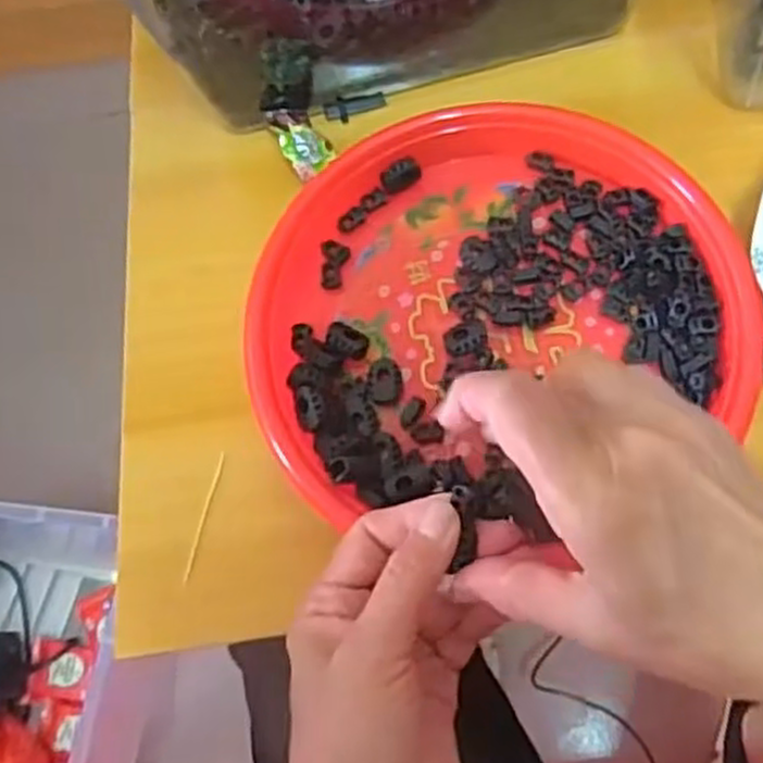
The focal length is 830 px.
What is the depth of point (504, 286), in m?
0.40
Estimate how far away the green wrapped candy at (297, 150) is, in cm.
45.9
